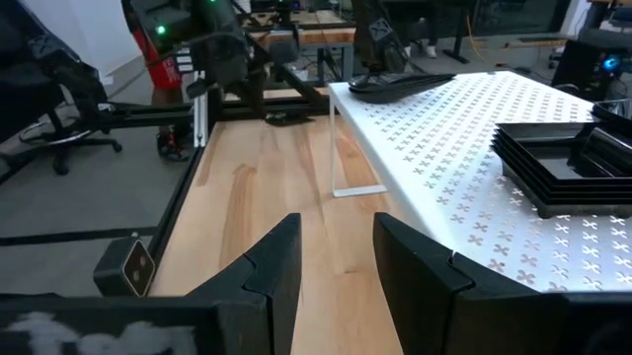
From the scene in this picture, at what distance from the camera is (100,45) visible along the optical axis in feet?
10.616

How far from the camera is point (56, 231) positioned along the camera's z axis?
158.0 centimetres

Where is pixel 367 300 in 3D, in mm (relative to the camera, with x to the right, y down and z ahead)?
(49, 116, 299)

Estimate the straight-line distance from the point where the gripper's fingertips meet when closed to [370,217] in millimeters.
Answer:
298

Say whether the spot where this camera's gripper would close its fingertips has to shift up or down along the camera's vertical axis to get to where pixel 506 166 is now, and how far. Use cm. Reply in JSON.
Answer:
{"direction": "up", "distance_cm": 2.4}

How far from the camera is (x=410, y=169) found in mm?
208

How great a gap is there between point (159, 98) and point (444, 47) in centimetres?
387.7

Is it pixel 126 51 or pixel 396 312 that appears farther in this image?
pixel 126 51

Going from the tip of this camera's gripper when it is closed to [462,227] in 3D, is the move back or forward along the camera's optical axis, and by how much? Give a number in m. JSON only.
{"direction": "forward", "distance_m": 0.052}

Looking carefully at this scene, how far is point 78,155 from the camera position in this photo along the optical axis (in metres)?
2.239

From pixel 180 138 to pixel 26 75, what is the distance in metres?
1.024

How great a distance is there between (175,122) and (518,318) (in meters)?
0.697

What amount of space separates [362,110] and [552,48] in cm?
504.4

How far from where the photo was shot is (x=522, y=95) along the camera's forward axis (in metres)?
0.317

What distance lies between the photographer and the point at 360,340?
0.265m

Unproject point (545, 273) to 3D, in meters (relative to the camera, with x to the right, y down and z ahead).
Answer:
(0.098, 0.042, 0.135)

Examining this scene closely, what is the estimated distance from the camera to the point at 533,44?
4.330 meters

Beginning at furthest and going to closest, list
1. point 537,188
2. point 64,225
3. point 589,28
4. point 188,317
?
point 589,28 > point 64,225 > point 537,188 > point 188,317

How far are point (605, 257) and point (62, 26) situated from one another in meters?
3.767

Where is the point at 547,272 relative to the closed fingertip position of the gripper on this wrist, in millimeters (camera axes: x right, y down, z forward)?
(88, 23, 27)

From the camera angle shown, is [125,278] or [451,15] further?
[451,15]

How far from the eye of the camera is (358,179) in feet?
1.549

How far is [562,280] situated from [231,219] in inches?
13.38

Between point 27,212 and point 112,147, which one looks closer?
point 27,212

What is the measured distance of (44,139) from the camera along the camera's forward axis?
215.4 centimetres

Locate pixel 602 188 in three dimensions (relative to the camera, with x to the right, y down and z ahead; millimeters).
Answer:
(131, 6, 145)

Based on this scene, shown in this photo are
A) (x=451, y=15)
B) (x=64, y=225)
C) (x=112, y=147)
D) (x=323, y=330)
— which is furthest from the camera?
(x=451, y=15)
